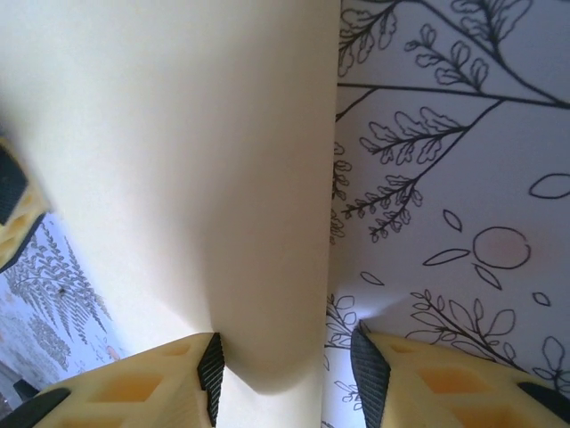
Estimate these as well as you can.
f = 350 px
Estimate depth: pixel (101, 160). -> Approximately 102 millimetres.
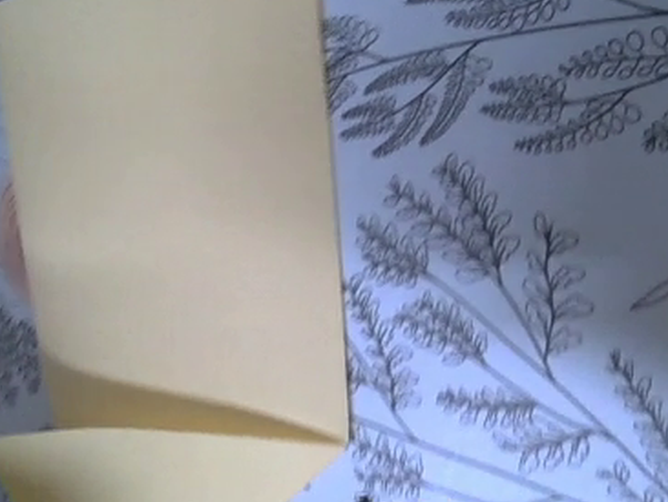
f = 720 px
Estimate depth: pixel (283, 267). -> Approximately 144 millimetres.
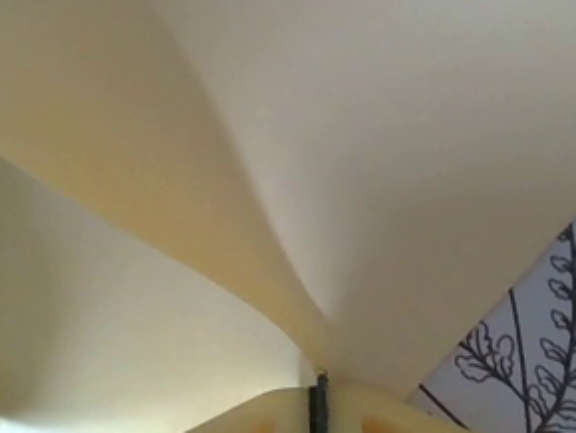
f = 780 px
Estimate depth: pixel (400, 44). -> Approximately 83 millimetres.
